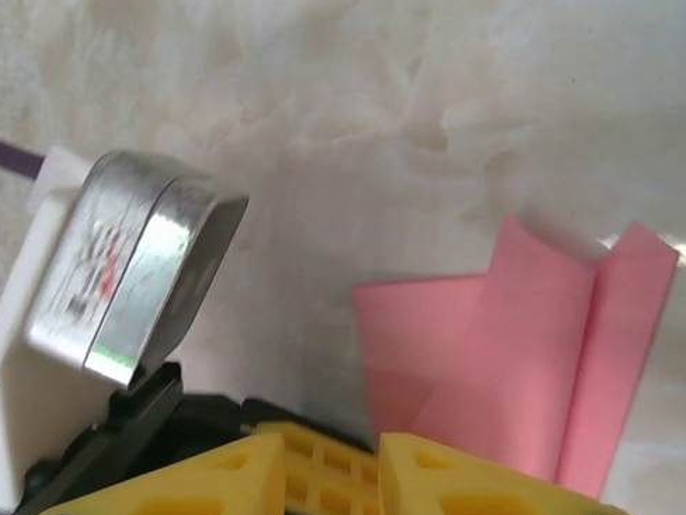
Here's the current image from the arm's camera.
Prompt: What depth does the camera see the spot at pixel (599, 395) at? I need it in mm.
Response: around 115 millimeters

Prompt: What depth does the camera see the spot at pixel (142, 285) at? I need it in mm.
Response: around 95 millimeters

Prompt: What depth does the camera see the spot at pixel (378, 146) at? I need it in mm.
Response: around 150 millimeters

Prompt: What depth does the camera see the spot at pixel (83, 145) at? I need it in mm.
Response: around 296 millimeters

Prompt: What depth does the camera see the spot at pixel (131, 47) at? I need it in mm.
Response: around 246 millimeters

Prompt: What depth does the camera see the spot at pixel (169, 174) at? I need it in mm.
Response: around 97 millimeters

